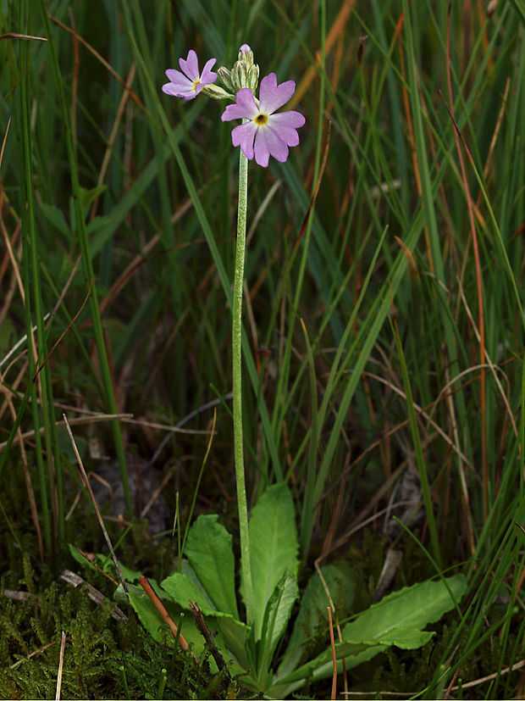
<question>How much is the distance from the green leaf near <384, 629> to the slender green stem near <239, 388>? A rough figure will do.</question>
<answer>2 inches</answer>
<question>How much distance separates the camera from the flower cluster? A rough figure will do.</question>
<answer>6 inches</answer>
<question>Quick one: depth of the pink flower near <265, 121>? A rough figure will do.</question>
<answer>6 inches</answer>
<question>Give the 3D distance separating the flower cluster near <245, 107> and the primula plant near <273, 507>. A rough figure will do.</question>
<answer>3 inches</answer>
<question>Guess how far the green leaf near <384, 629> is from the lens. A rough figure will do.</question>
<answer>8 inches</answer>
<question>Camera distance of the surface at <462, 314>? A rough figure will do.</question>
<answer>9 inches</answer>
<question>does the surface at <273, 136> sit closer to the lens than the primula plant near <273, 507> does
Yes or no?</question>
<answer>Yes</answer>
<question>Compared with the brown stick near <164, 613>, is the surface at <379, 381> closer to the camera? Yes or no?</question>
<answer>No</answer>
